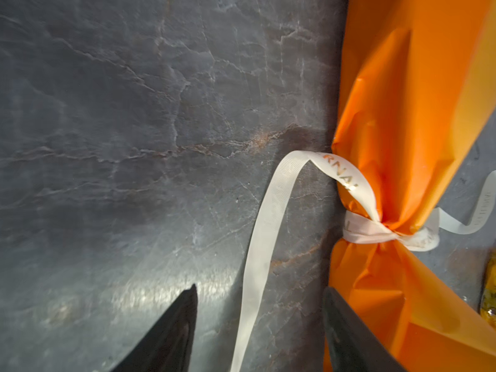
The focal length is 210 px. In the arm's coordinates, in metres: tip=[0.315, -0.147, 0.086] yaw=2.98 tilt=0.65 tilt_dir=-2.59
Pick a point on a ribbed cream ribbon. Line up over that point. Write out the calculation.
Ribbed cream ribbon: at (263, 232)
Going straight down, the gripper lands at: (207, 254)
Error right in the image ≈ 0.047 m
Error up in the image ≈ 0.009 m
Image right, in the arm's axes = (cos(yaw), sin(yaw)) = (cos(2.98), sin(2.98)) = (-0.987, 0.161)
Image up, in the arm's axes = (-sin(yaw), cos(yaw)) = (-0.161, -0.987)
Move = error right · image right + error up · image up = 0.047 · (-0.987, 0.161) + 0.009 · (-0.161, -0.987) = (-0.048, -0.001) m
Target = tip + move = (0.315, -0.147) + (-0.048, -0.001) = (0.267, -0.148) m
Distance to move = √((-0.048)² + (-0.001)²) = 0.048 m
Already lined up (within 0.02 m)? 0.048 ≥ 0.02, so no
